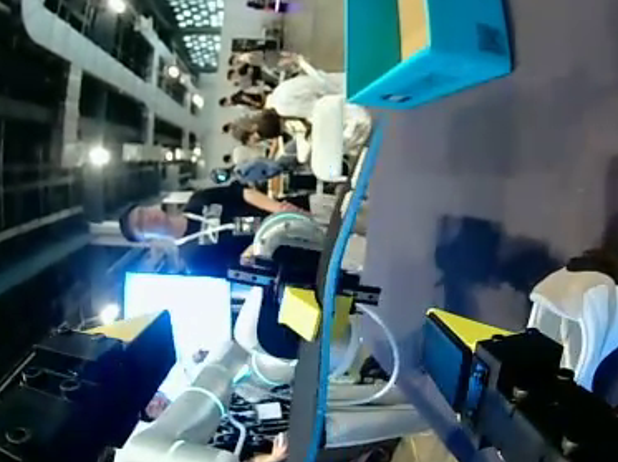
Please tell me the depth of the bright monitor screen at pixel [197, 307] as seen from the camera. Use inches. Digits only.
73.0
